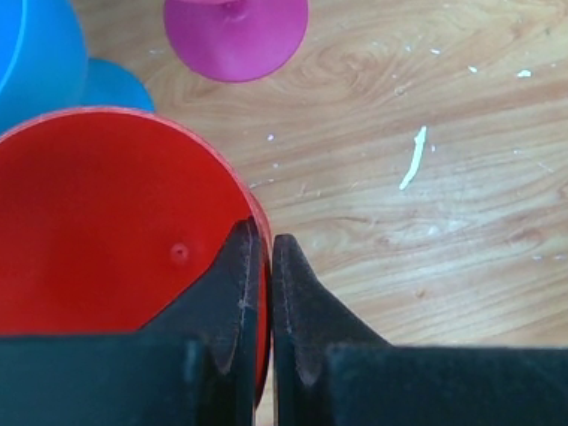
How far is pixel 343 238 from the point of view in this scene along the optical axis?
0.294 metres

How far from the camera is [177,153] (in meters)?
0.145

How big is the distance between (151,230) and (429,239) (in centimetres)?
16.0

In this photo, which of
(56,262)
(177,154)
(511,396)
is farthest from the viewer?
(56,262)

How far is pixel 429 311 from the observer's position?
0.293m

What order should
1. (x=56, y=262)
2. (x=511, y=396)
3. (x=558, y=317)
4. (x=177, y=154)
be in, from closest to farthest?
(x=511, y=396), (x=177, y=154), (x=56, y=262), (x=558, y=317)

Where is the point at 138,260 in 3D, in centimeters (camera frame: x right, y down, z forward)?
(-4.6, 1.5, 18.5)

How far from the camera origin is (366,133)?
0.970 ft

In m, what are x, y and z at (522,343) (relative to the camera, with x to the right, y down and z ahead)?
(0.117, 0.063, 0.292)

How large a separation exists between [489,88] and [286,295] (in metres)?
0.234

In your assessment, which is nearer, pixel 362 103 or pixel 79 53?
pixel 79 53

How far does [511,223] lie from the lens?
0.964 ft

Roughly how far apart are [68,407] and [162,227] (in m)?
0.152

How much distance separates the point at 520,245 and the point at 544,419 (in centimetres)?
28.1

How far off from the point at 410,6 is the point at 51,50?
20.6 cm

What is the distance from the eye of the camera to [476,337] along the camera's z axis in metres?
0.292

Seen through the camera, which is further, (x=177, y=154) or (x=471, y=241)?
(x=471, y=241)

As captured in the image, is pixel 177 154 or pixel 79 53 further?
pixel 79 53

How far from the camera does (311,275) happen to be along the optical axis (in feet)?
0.371

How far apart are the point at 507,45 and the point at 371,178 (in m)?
0.099

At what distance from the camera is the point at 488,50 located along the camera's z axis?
0.973 ft

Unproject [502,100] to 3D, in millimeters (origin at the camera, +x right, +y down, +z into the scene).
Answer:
(111, -57, 296)

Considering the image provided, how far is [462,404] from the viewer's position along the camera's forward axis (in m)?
0.033
